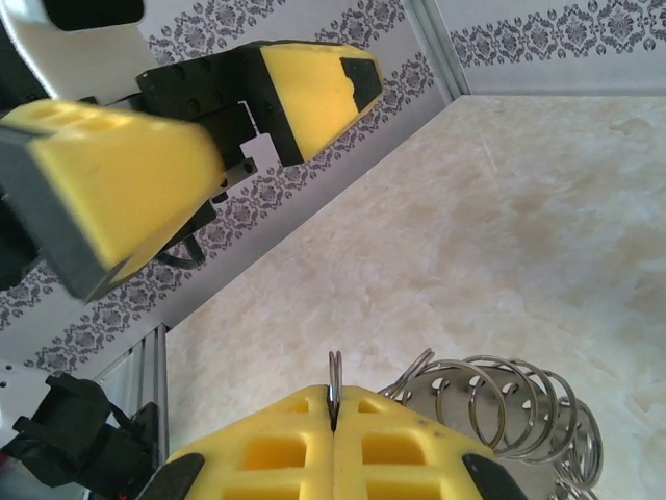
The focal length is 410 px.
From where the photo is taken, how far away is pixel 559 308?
1.123ft

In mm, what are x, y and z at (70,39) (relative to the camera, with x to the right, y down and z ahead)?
(-101, -83, 156)

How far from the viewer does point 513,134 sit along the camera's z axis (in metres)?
0.576

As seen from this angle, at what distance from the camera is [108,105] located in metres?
0.165

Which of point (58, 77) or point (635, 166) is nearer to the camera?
point (58, 77)

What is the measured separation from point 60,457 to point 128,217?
42.3cm

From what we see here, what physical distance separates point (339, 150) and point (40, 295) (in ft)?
1.879

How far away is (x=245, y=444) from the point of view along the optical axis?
68 mm

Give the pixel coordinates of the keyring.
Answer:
(500, 411)

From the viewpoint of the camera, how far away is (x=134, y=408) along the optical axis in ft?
1.939

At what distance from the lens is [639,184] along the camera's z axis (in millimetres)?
390

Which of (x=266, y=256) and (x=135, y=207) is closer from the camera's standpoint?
(x=135, y=207)

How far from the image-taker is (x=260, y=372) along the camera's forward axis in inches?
19.58

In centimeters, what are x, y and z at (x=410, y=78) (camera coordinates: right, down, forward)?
(14.9, -33.7, 78.3)

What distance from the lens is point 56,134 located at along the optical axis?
0.323 ft

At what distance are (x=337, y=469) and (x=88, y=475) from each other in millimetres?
488

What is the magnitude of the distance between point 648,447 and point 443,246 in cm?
27.7

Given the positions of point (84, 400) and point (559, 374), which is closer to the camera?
point (559, 374)
